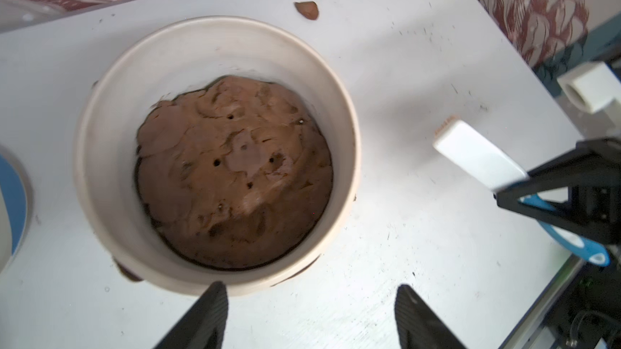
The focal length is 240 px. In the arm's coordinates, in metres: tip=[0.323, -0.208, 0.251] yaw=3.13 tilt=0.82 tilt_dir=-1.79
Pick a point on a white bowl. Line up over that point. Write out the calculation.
White bowl: at (199, 50)
Spot straight below the gripper: (291, 274)
Gap right in the picture ≈ -0.089 m
Gap up in the picture ≈ 0.182 m
Picture right, in the arm's axes = (cos(yaw), sin(yaw)) = (cos(3.13), sin(3.13)) = (-1.000, 0.012)
Picture up, in the arm's axes = (-sin(yaw), cos(yaw)) = (-0.012, -1.000)
Move = gap right * picture right + gap up * picture up = -0.089 * (-1.000, 0.012) + 0.182 * (-0.012, -1.000) = (0.087, -0.183) m
Target = tip + move = (0.323, -0.208) + (0.087, -0.183) = (0.410, -0.391) m
Length of the move = sqrt(0.087^2 + (-0.183)^2) = 0.203 m
Lined up before the move (within 0.02 m)? 0.203 >= 0.02, so no
